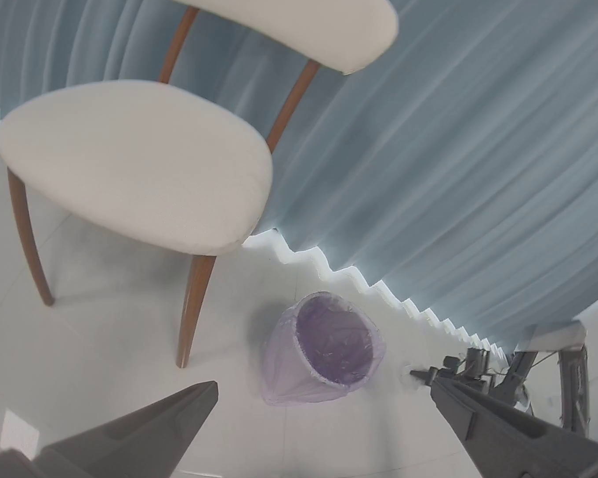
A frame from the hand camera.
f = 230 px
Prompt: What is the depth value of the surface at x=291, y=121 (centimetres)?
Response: 66.0 cm

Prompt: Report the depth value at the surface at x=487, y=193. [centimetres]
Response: 66.4 cm

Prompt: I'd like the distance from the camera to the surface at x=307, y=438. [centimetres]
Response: 47.7 cm

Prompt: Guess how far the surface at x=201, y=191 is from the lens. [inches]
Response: 9.7 in

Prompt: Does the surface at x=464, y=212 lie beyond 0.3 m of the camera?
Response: yep

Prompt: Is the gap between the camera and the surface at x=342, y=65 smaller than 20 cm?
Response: nope

